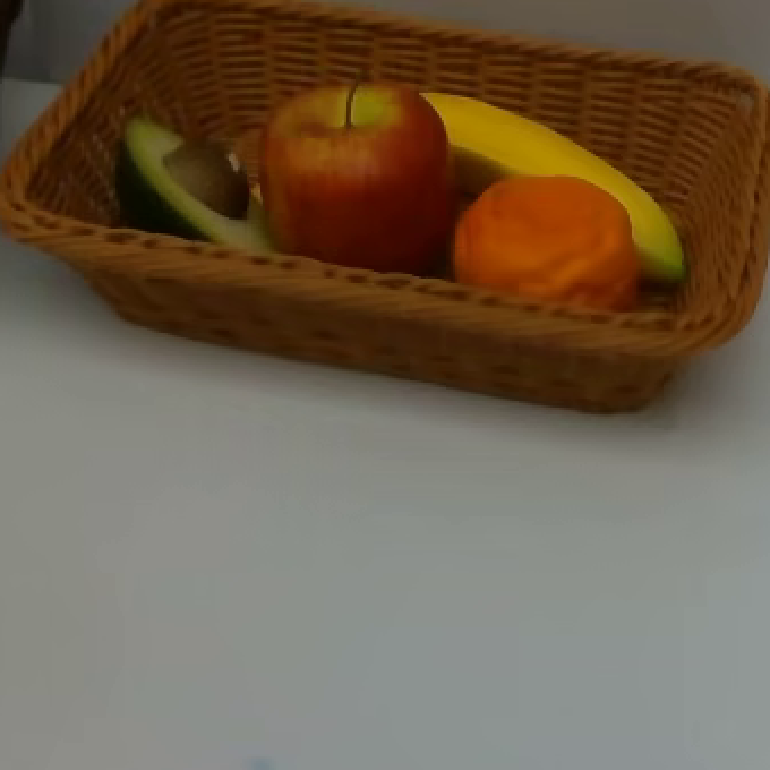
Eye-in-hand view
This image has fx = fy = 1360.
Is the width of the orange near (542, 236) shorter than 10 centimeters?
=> Yep
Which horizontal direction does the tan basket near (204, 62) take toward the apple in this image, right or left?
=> Right
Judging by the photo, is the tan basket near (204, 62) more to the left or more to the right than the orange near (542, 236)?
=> Left
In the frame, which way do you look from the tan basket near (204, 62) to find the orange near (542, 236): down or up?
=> Down
